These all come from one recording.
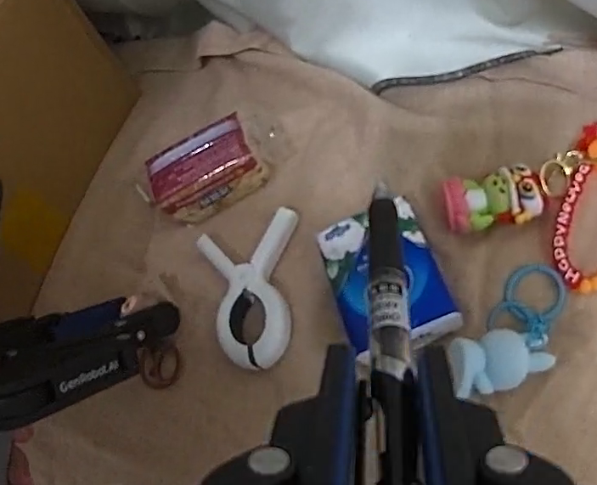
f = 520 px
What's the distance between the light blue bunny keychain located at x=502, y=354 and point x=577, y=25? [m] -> 0.213m.
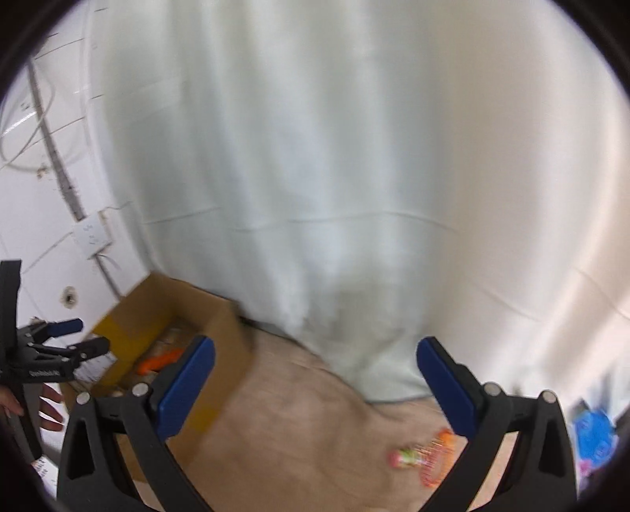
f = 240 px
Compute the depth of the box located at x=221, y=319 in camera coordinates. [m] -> 0.317m.
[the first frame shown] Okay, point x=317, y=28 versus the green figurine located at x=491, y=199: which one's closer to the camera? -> The green figurine located at x=491, y=199.
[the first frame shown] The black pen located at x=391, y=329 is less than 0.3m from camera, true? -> Yes.
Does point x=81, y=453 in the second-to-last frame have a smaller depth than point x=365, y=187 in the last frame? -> No.
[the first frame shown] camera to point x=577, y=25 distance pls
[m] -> 0.271m.
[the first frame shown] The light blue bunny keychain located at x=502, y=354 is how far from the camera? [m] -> 0.206m.
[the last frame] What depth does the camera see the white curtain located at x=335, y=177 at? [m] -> 0.208m.
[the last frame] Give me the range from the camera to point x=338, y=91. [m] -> 0.159m.
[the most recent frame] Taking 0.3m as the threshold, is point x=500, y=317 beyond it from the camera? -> No.
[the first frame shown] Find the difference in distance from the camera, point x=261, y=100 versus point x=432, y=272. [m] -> 0.128m.
